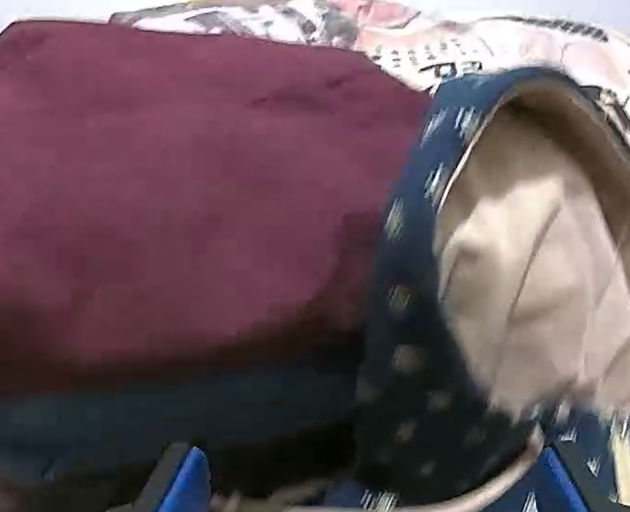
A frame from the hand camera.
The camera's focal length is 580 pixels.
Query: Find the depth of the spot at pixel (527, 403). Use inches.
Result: Approx. 8.8 in
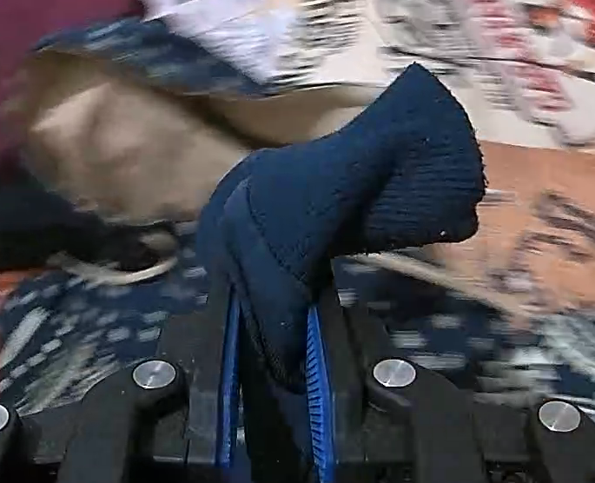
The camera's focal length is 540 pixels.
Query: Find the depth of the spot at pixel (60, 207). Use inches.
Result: Approx. 15.7 in
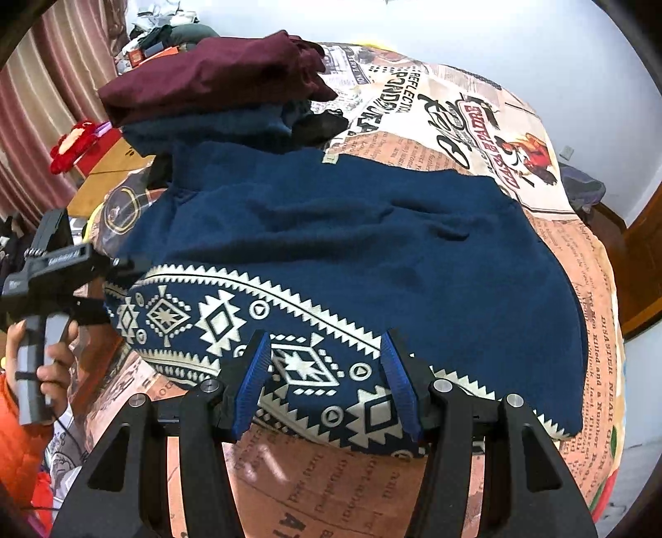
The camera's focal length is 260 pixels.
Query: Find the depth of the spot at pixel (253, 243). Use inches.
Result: Approx. 6.4 in
